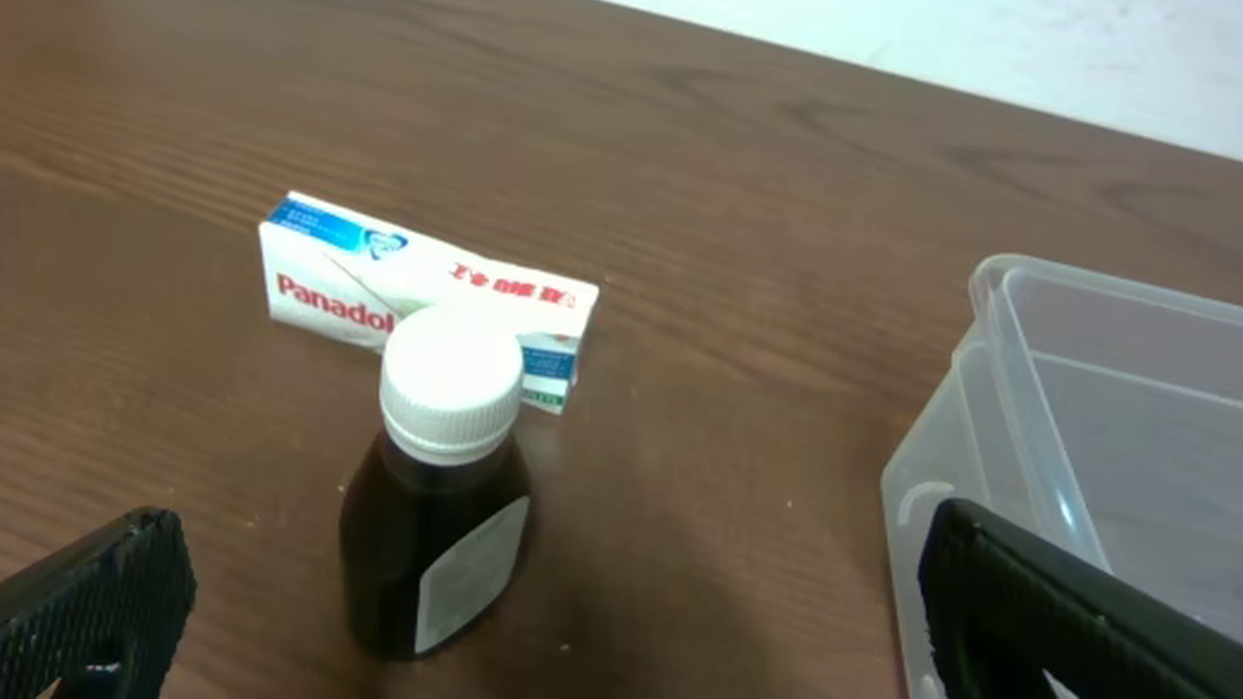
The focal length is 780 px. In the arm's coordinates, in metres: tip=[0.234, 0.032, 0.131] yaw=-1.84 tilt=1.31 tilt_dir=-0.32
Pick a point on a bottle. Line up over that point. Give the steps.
Bottle: at (440, 495)
Where the gripper would land: below the picture
Offset right in the picture ~ -0.011 m
Offset up in the picture ~ 0.046 m
Picture right, in the arm's axes = (cos(yaw), sin(yaw)) = (cos(-1.84), sin(-1.84)) = (-0.266, -0.964)
Picture up, in the arm's axes = (-sin(yaw), cos(yaw)) = (0.964, -0.266)
Move = offset right * picture right + offset up * picture up = -0.011 * (-0.266, -0.964) + 0.046 * (0.964, -0.266) = (0.047, -0.002) m
New position = tip + move = (0.234, 0.032) + (0.047, -0.002) = (0.281, 0.030) m
Length of the move = sqrt(0.047**2 + (-0.002)**2) = 0.047 m
Lined up already (within 0.02 m)? 0.047 >= 0.02, so no
